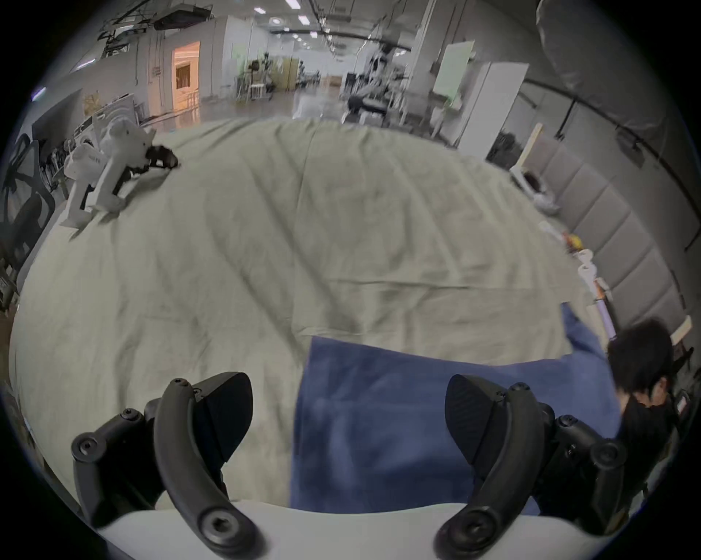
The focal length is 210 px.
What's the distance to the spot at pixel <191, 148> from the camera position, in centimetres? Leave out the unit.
36.6

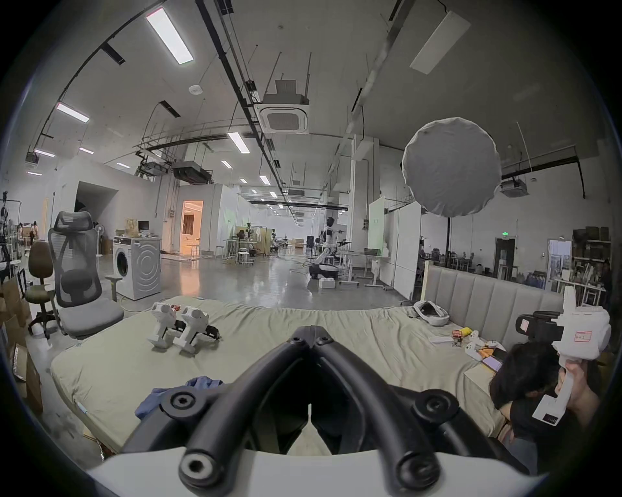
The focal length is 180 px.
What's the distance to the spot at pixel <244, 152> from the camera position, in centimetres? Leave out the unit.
462.1

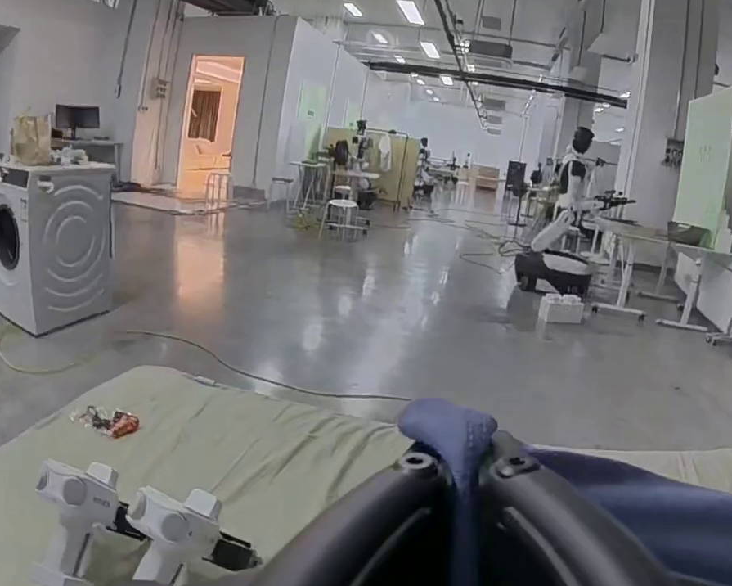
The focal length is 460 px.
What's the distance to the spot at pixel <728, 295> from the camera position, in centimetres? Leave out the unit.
301.8

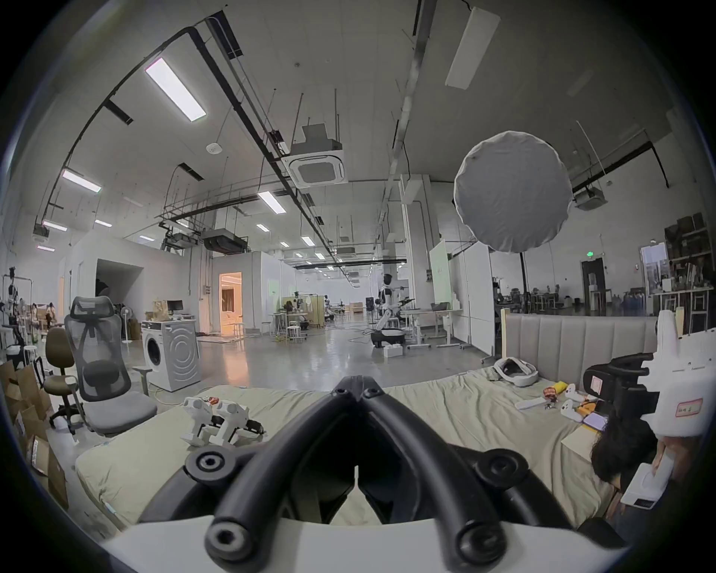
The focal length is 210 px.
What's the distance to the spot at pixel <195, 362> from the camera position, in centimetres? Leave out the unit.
210.9

